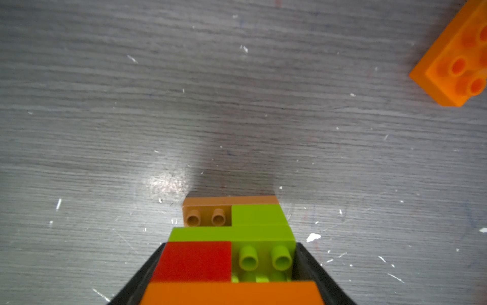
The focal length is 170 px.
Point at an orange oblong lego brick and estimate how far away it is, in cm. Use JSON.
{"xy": [196, 292], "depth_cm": 6.1}
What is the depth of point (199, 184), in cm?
11.3
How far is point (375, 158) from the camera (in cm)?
11.1
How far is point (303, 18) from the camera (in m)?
0.09
